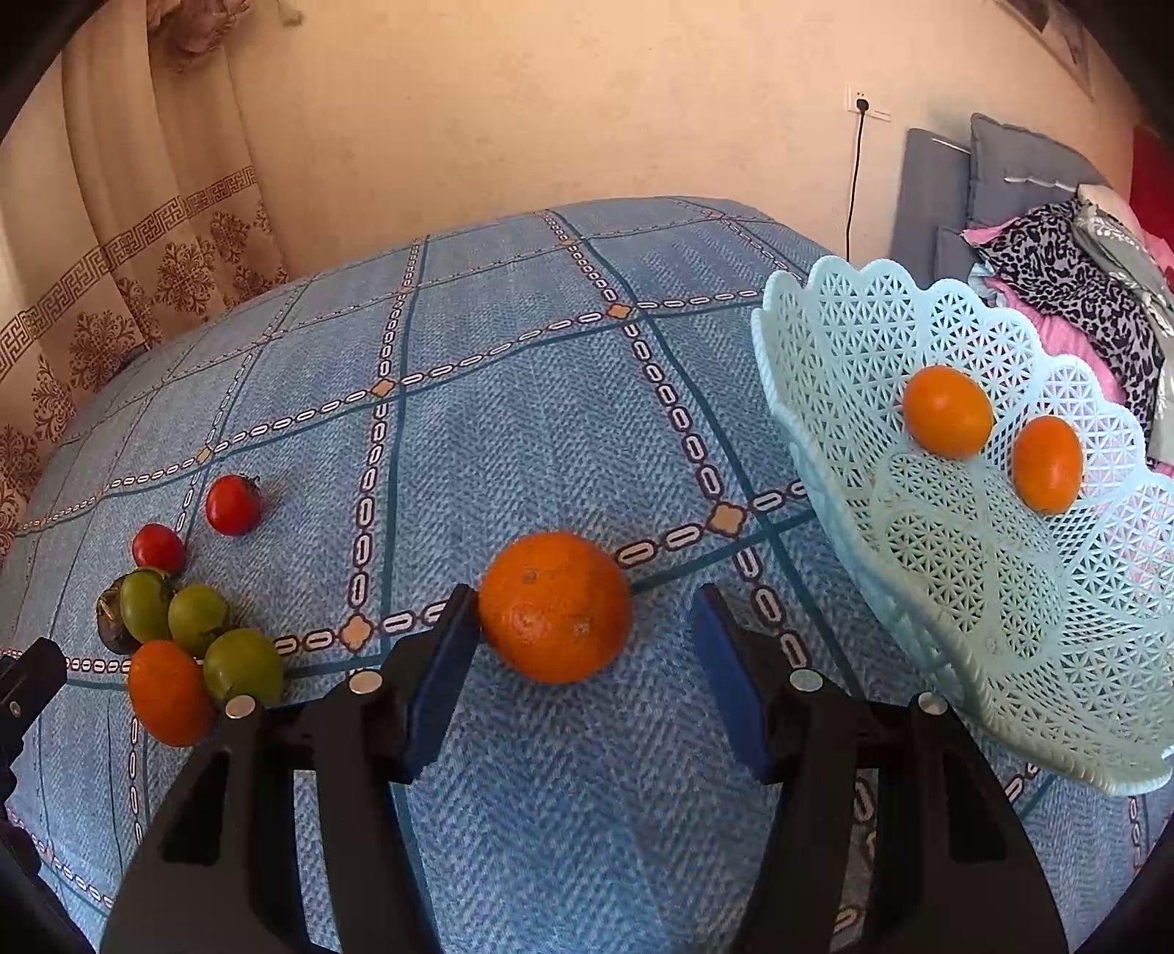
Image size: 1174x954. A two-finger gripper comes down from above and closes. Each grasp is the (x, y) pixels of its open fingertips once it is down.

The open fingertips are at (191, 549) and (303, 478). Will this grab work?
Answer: Yes

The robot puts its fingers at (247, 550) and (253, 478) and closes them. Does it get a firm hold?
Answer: Yes

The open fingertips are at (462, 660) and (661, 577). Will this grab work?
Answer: Yes

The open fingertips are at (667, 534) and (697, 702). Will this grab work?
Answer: No

